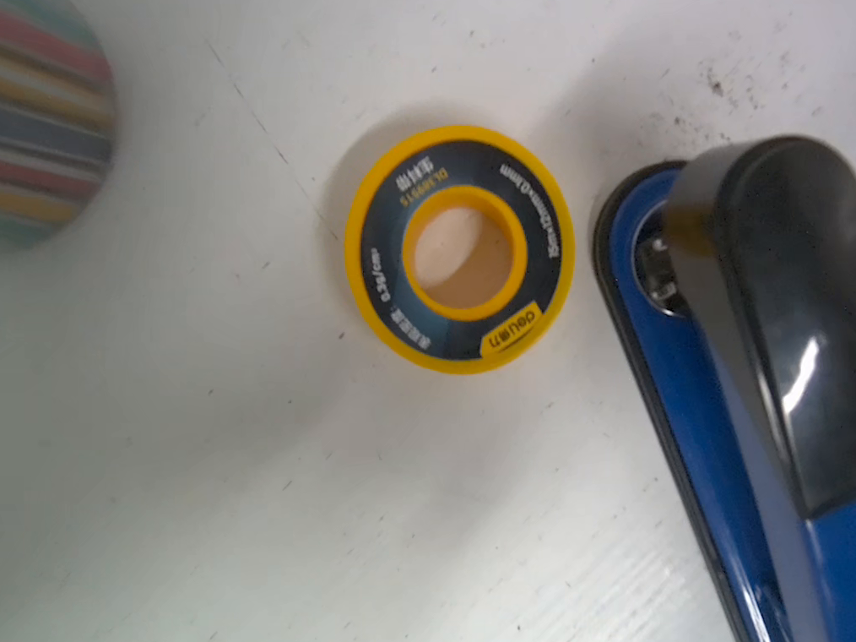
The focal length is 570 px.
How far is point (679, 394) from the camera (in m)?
0.15
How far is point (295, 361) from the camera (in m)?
0.15
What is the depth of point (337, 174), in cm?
14.8
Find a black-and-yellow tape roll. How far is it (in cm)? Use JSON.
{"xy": [468, 328], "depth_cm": 13.4}
